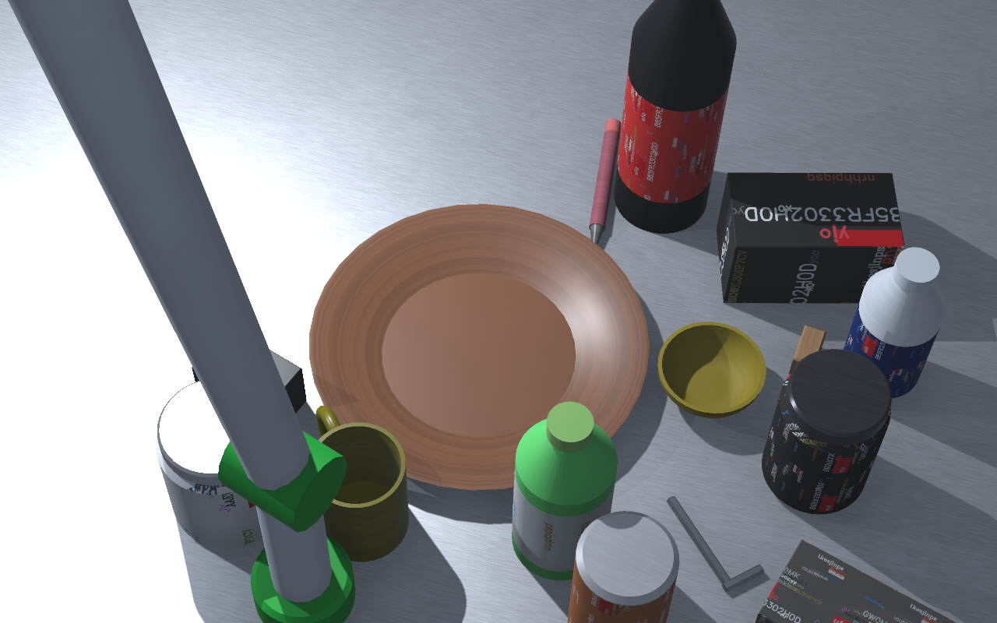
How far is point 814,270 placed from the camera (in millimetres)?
1327

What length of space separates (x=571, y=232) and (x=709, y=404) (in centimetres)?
17.8

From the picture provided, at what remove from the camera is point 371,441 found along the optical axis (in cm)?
121.6

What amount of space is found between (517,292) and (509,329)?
3.5 cm

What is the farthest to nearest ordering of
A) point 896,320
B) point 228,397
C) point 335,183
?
point 335,183 → point 896,320 → point 228,397

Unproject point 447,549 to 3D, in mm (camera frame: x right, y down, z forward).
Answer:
(-36, 169, 1241)

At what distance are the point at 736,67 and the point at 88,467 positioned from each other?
640mm

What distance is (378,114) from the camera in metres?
1.464

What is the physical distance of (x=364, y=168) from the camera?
143.2cm

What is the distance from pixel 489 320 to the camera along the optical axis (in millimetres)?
1346

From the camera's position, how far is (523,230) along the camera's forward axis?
137.8cm

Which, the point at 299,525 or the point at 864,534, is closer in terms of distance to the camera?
the point at 299,525

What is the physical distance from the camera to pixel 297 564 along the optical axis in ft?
3.711

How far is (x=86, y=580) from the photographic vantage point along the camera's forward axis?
4.014 feet

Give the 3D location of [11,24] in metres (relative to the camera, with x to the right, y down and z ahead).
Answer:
(-0.422, -0.249, 1.514)

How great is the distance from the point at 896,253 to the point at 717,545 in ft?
0.858

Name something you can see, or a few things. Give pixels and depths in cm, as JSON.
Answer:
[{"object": "mug", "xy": [364, 484], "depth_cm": 126.4}, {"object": "marker", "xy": [604, 179], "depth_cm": 141.3}]

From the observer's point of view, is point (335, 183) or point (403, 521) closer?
point (403, 521)
